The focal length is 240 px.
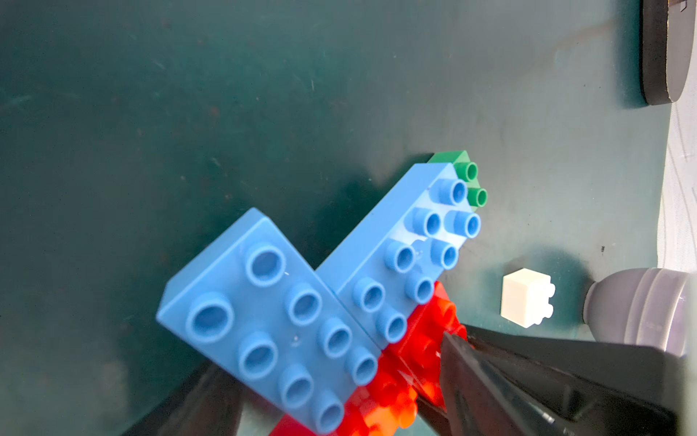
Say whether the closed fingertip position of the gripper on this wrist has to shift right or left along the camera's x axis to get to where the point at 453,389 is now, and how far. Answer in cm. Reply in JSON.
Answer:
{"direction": "right", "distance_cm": 3.7}

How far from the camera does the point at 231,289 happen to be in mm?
64

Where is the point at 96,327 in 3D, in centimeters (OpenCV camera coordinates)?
(-7.8, 3.4, 7.6)

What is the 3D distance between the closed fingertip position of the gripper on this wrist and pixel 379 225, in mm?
47

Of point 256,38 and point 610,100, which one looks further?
point 610,100

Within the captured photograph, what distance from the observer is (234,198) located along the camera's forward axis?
0.299ft

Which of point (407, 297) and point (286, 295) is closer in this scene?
point (286, 295)

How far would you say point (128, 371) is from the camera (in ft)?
0.268

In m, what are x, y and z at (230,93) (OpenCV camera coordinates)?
(-0.041, -0.039, 0.086)

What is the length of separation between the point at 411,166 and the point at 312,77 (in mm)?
64

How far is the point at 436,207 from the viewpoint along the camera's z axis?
0.104m

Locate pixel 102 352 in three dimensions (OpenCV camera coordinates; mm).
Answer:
(-78, 42, 78)

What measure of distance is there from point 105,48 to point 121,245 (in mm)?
55

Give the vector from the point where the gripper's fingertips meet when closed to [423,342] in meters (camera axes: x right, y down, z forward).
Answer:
(0.031, -0.002, 0.003)

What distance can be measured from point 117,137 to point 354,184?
85 millimetres

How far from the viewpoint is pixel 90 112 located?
0.070 meters

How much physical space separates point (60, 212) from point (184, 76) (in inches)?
2.04

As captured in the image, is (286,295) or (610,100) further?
(610,100)

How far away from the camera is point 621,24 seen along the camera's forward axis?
0.800 feet

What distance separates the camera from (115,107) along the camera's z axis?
7.3 cm

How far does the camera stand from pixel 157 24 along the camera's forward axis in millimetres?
75

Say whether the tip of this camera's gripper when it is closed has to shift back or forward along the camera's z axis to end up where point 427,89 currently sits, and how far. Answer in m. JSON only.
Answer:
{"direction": "forward", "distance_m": 0.035}

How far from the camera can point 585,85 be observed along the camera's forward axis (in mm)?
219

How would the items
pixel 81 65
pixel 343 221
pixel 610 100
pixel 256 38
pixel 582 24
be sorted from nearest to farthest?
pixel 81 65 → pixel 256 38 → pixel 343 221 → pixel 582 24 → pixel 610 100

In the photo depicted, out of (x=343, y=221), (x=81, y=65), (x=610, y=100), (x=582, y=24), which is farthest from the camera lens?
(x=610, y=100)

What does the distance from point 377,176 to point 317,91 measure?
45 mm

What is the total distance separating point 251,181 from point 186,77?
0.121 ft
